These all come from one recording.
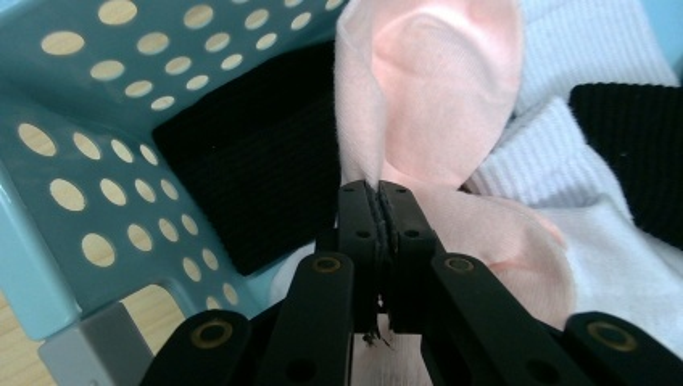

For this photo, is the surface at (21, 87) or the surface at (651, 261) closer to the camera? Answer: It's the surface at (21, 87).
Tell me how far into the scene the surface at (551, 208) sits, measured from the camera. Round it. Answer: Close to 11 cm.
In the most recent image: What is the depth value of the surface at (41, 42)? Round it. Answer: Estimated at 8 cm.
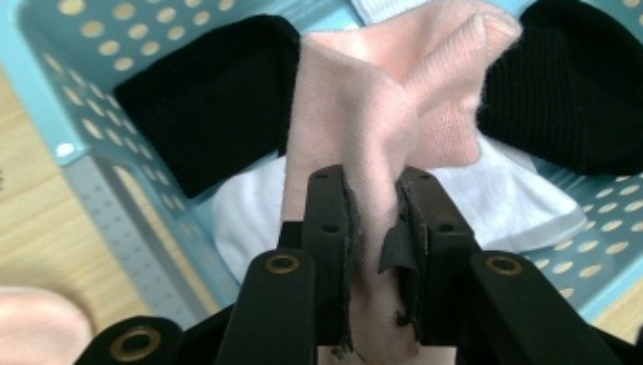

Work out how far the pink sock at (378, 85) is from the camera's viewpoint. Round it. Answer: Roughly 9 cm from the viewpoint.
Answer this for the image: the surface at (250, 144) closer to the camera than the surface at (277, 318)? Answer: No
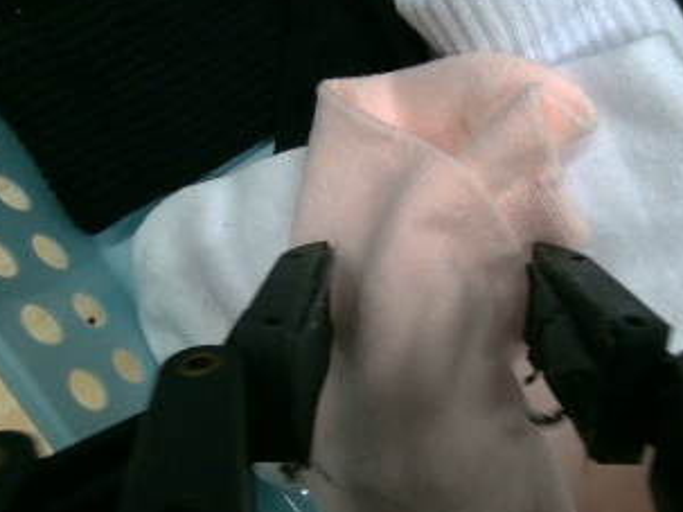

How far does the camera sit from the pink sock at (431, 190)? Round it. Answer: I'd say 9 cm.
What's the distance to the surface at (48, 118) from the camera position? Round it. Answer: I'd say 12 cm.
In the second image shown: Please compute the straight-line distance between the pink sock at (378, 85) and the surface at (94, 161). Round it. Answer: It comes to 10 cm.
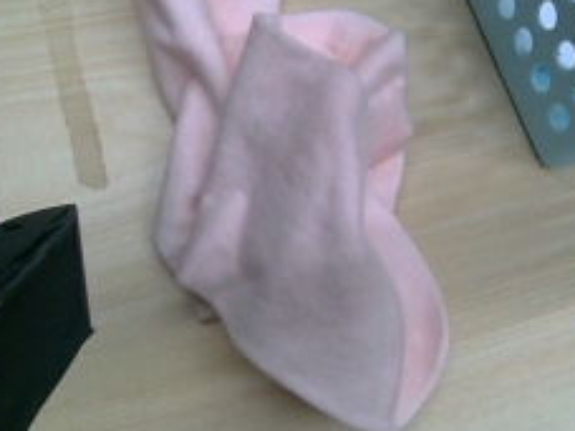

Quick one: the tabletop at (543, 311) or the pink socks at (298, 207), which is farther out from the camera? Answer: The tabletop is the farther one.
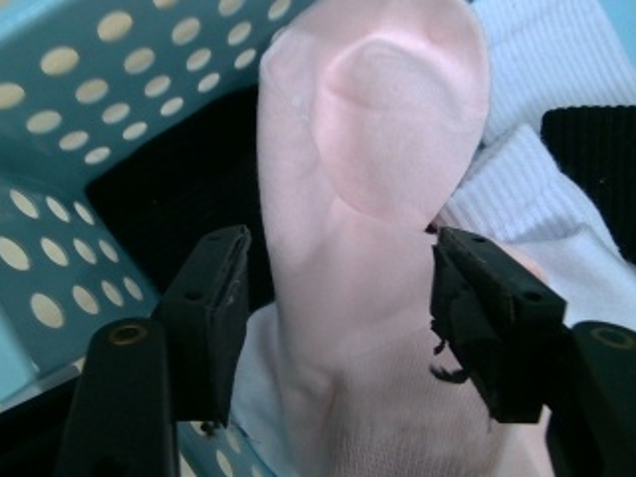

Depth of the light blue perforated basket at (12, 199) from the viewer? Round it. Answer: Approximately 11 cm.
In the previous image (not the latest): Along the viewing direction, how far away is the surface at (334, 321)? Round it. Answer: About 16 cm.
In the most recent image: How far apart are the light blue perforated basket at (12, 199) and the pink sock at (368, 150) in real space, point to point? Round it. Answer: Somewhere around 10 cm.
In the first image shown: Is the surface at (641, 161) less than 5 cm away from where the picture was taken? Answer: No
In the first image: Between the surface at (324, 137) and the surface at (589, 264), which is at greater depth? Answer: The surface at (324, 137), I'd say.
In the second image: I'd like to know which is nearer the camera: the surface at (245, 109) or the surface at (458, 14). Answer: Closer: the surface at (458, 14)
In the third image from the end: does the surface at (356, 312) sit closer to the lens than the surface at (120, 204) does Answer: Yes
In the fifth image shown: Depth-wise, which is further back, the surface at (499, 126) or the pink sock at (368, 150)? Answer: The surface at (499, 126) is the farther one.
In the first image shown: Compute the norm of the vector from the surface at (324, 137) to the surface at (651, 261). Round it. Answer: They're about 12 cm apart.
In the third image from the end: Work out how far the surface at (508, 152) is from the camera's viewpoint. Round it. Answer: 9 cm from the camera.
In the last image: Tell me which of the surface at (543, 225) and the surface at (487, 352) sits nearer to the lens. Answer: The surface at (487, 352) is closest.
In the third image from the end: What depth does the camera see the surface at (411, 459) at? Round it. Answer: Maybe 8 cm.
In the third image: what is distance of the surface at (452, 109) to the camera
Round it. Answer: Roughly 10 cm from the viewpoint.
